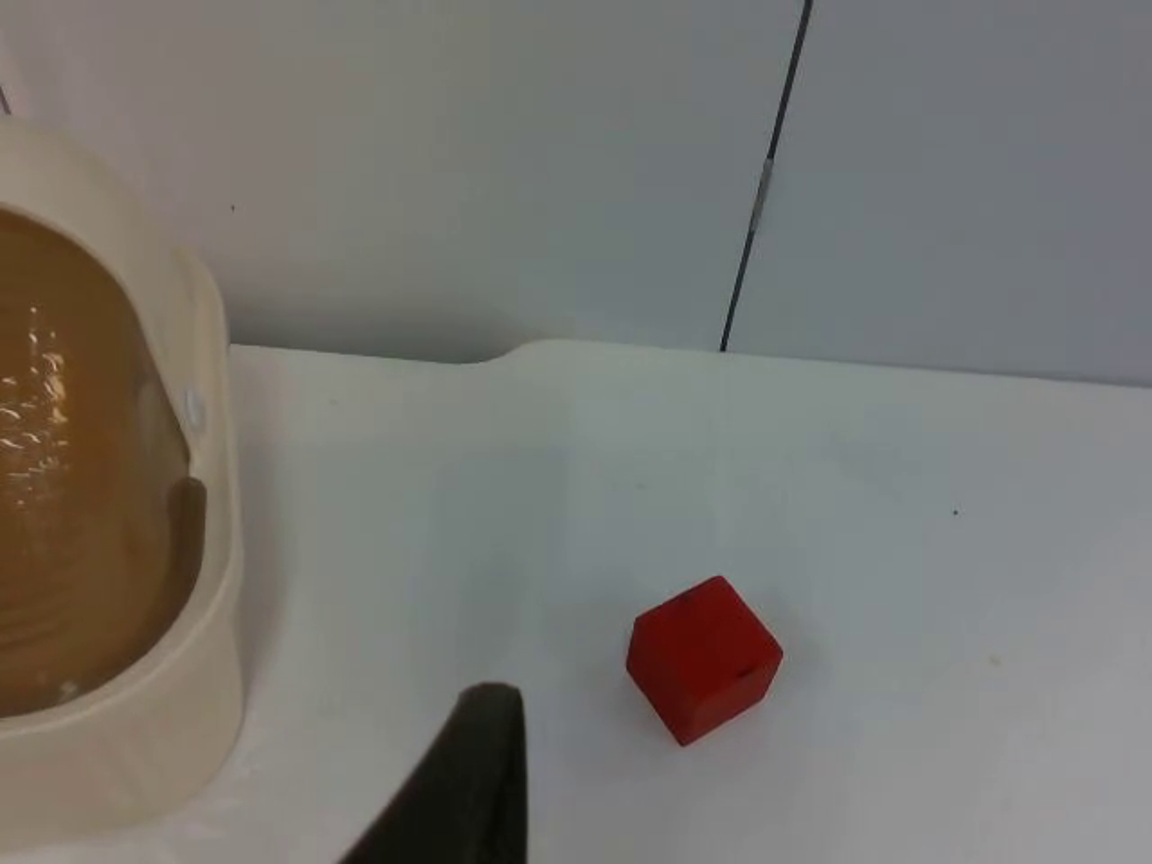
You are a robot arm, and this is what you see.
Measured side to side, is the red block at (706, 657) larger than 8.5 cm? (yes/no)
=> No.
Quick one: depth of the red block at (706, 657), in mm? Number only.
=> 499
